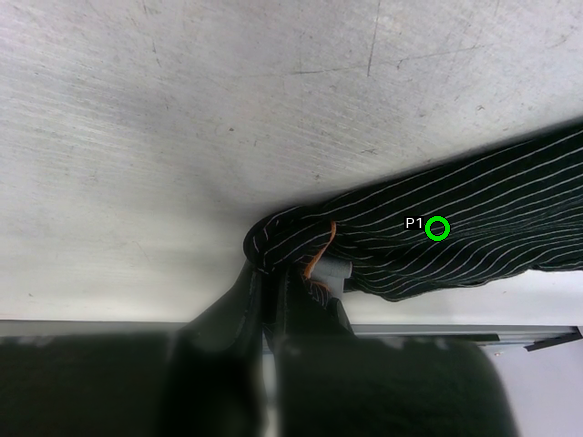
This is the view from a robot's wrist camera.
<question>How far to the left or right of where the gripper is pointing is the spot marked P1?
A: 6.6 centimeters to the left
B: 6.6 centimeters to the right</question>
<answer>B</answer>
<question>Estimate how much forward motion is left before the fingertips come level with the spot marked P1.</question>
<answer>1.1 centimeters</answer>
